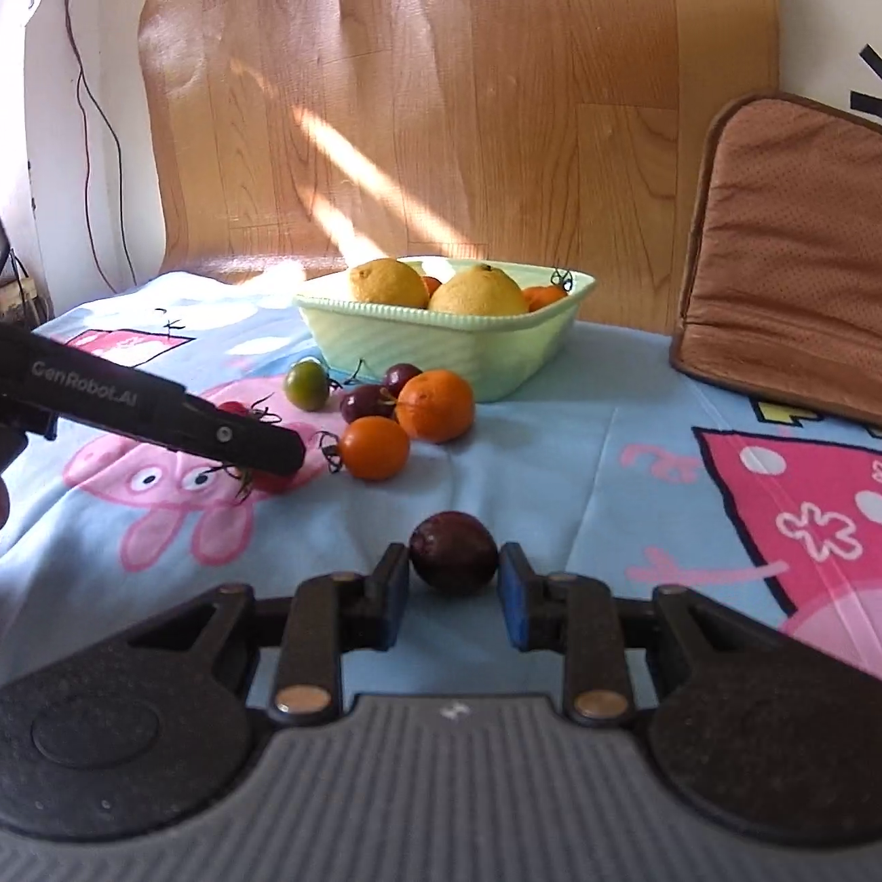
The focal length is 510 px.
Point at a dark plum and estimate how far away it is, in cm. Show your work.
Position in the image: (453, 549)
Endpoints: (422, 521), (486, 586)
Size in pixels = sqrt((486 - 422)**2 + (586 - 521)**2) = 91 px
Physical size ~ 2.7 cm
Distance from the camera = focal length * physical size / size in pixels = 510 * 2.7 / 91 = 15.1 cm
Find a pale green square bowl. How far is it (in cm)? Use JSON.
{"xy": [498, 353], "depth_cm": 26.2}
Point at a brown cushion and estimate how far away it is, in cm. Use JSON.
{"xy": [845, 273], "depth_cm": 32.8}
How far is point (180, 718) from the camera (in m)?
0.05
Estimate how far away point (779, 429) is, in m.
0.25
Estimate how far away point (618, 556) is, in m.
0.18
